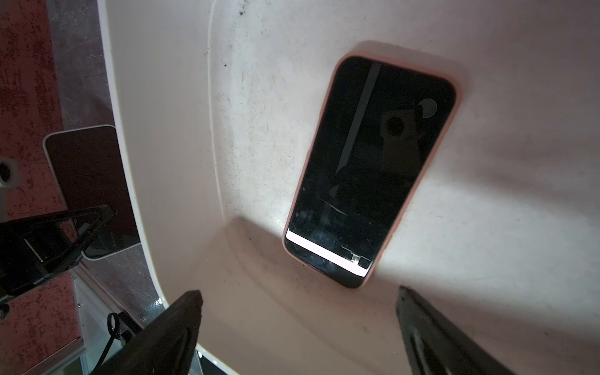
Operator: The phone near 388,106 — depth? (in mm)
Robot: 136
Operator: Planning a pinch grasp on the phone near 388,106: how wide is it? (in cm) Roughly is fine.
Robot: 8
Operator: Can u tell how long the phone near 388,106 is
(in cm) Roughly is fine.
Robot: 16
